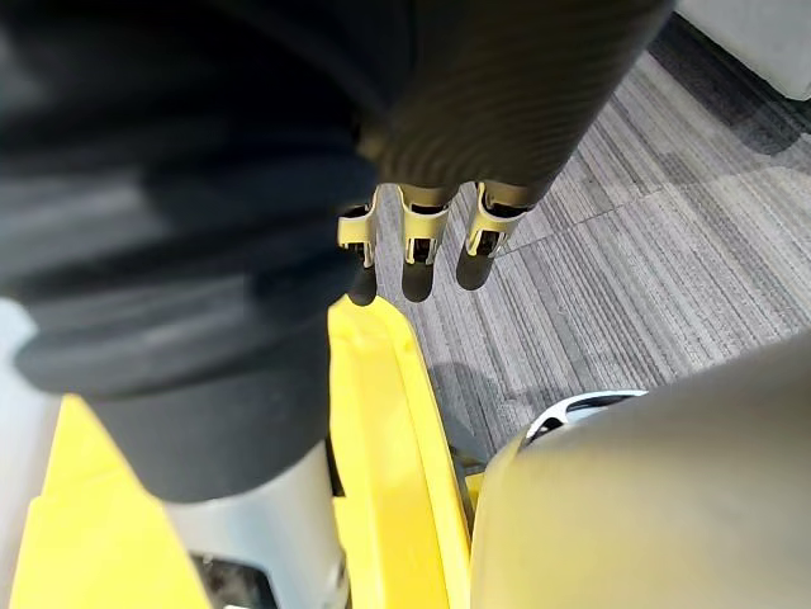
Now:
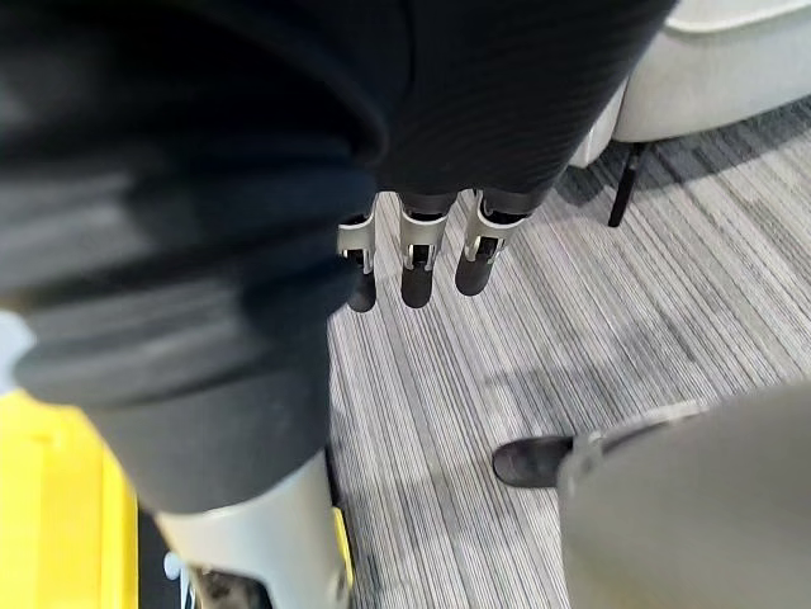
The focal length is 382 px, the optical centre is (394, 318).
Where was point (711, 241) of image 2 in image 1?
out of view
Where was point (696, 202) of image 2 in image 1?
out of view
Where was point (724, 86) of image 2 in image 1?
out of view
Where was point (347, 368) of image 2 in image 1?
[486, 325]
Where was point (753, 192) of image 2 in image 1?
out of view
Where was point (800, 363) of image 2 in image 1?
out of view
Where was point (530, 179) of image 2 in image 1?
on the gripper
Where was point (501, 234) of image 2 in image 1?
on the gripper
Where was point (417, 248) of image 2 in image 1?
on the gripper
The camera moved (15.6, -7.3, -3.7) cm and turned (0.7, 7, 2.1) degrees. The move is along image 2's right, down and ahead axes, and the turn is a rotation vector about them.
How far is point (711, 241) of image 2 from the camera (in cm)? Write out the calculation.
Same point in image 1: out of view, so can't triangulate
Depth: about 57.3 cm
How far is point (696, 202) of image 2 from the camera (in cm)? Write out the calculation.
Same point in image 1: out of view, so can't triangulate
Depth: about 59.9 cm
